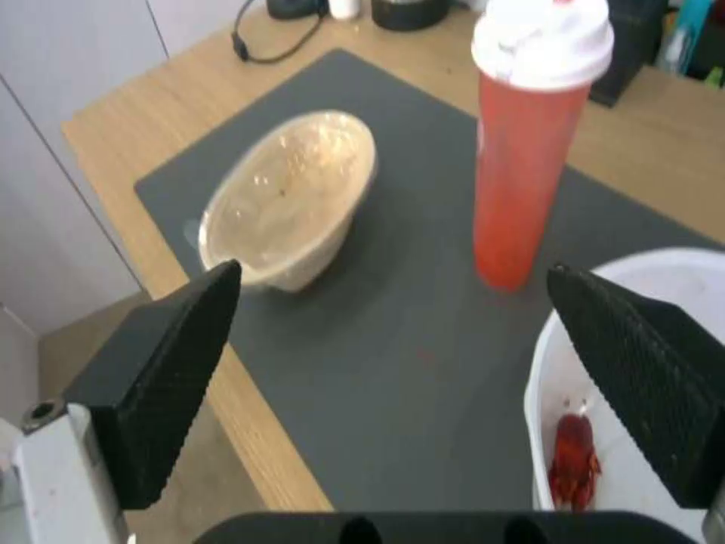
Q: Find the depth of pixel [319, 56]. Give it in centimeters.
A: About 66.6 cm.
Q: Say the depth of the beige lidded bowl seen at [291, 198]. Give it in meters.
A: About 0.424 m.
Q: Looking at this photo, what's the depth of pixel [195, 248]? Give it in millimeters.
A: About 450 mm.
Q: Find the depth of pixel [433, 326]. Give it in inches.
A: About 13.9 in.
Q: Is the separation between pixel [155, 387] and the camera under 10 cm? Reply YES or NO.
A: YES.
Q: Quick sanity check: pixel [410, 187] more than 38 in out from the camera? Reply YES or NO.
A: NO.
